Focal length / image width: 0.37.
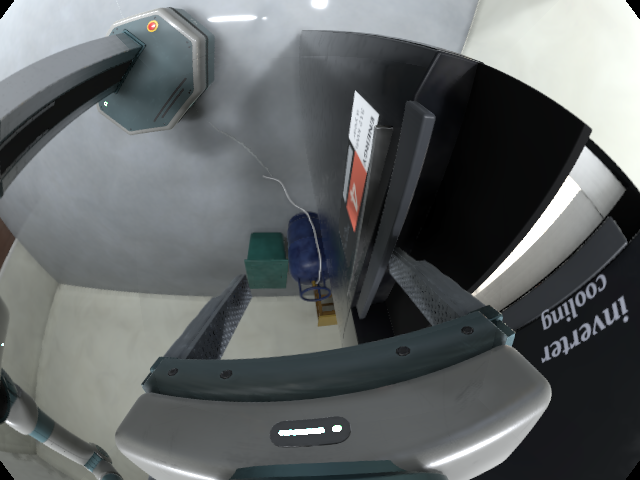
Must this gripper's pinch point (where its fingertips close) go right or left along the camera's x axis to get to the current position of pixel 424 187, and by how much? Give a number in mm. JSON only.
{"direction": "right", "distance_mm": 80}

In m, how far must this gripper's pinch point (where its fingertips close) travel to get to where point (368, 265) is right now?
0.06

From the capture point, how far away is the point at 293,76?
3.061 feet

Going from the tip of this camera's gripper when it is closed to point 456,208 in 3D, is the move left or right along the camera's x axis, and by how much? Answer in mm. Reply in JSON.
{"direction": "right", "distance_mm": 96}

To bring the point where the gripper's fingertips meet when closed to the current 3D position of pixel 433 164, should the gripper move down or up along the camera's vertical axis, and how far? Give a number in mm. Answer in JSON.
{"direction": "up", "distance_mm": 83}

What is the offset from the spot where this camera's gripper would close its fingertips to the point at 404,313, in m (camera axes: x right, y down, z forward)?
(0.101, 0.056, 0.048)

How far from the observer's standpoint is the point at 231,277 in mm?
2234

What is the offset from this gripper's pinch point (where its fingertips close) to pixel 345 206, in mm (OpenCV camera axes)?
(33, -72, 81)

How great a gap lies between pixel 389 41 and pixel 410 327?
0.905 feet

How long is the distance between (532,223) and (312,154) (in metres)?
0.65

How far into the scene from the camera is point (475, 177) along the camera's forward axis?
0.384ft

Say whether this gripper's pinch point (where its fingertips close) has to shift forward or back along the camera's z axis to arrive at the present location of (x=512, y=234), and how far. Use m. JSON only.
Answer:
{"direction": "back", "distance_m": 0.113}

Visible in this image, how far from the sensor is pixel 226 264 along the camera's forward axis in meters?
2.05

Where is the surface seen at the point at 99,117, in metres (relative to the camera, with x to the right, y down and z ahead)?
(-1.274, -0.708, 0.784)

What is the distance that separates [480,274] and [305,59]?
0.77 metres

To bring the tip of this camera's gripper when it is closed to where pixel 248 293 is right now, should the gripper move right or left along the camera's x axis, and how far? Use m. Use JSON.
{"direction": "left", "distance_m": 0.062}

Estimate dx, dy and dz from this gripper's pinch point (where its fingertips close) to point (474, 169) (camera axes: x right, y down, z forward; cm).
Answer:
(9.6, -7.3, -8.9)

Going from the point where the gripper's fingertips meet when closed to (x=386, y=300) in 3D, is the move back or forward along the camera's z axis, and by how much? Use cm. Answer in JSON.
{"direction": "forward", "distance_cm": 11.1}

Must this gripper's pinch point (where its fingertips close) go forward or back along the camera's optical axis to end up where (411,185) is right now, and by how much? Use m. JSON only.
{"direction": "back", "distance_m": 0.078}

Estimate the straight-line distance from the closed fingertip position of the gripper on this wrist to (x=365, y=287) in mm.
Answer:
76
